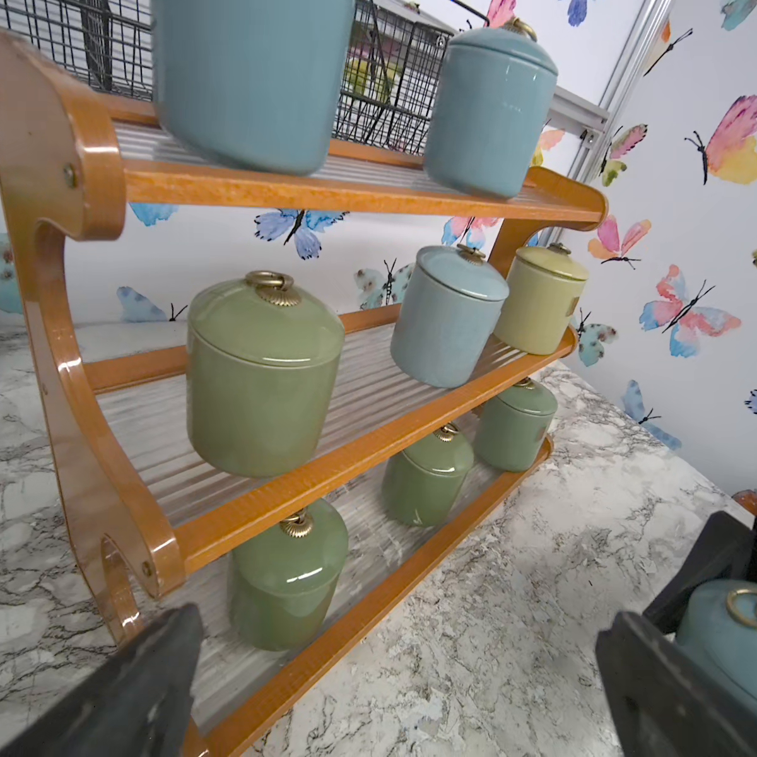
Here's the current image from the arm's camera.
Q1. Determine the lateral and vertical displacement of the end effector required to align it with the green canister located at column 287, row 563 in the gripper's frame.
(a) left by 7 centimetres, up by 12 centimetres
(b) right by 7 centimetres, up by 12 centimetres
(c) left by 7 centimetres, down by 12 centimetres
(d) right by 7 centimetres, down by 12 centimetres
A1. (c) left by 7 centimetres, down by 12 centimetres

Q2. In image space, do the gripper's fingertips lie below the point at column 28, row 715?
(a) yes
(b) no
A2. (b) no

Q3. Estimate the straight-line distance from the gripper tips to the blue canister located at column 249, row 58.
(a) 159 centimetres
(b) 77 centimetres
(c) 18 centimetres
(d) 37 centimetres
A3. (c) 18 centimetres

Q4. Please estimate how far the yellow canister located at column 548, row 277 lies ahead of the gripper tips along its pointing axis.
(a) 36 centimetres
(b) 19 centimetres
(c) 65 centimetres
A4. (a) 36 centimetres

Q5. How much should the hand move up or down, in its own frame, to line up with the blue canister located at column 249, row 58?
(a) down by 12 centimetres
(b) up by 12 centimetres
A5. (b) up by 12 centimetres

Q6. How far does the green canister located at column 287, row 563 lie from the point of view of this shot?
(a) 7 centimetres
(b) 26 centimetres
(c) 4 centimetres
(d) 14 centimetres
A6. (b) 26 centimetres

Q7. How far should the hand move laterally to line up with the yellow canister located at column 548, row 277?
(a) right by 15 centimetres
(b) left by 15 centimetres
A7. (a) right by 15 centimetres

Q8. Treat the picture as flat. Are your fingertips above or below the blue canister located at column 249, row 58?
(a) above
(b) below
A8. (b) below

